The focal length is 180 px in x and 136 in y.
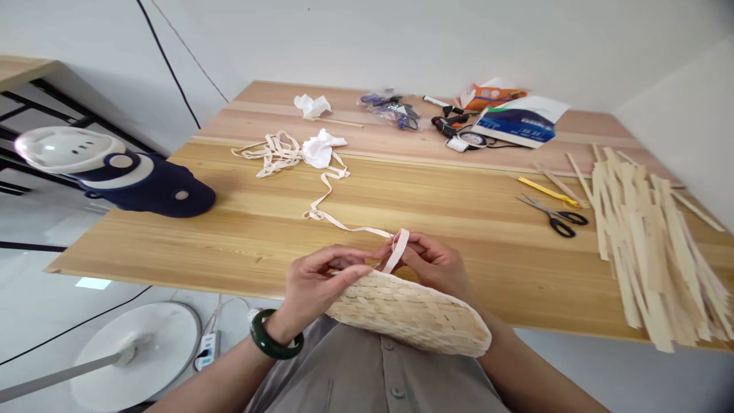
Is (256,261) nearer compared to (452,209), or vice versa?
(256,261)

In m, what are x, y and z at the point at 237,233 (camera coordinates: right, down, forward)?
(-0.225, 0.062, 0.320)

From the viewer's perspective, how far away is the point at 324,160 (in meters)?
0.406

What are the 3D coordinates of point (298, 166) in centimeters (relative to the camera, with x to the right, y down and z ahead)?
(-15.1, -12.3, 41.4)

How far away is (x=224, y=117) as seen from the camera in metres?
0.507

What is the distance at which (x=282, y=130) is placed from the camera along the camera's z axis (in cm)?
47.6

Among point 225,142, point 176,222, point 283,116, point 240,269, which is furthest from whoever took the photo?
point 283,116

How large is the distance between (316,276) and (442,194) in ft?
1.069

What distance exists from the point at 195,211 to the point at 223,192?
0.215ft

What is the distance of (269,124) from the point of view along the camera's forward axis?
0.487 metres

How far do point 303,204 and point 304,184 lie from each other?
0.063m

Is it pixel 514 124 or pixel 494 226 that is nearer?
pixel 494 226

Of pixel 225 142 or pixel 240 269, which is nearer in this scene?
pixel 240 269

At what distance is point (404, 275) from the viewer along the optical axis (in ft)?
0.766

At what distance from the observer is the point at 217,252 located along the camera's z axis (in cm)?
30.9

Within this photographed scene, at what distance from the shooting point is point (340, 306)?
9.86 inches

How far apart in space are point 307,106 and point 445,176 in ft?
1.432

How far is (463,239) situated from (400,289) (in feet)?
0.691

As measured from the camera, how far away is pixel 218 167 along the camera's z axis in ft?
1.326

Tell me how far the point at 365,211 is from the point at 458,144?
1.100ft

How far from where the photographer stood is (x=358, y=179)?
40.1cm

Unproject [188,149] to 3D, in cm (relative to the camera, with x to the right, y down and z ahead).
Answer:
(-41.8, -18.2, 43.0)

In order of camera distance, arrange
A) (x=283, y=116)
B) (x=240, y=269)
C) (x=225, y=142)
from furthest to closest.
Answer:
(x=283, y=116)
(x=225, y=142)
(x=240, y=269)
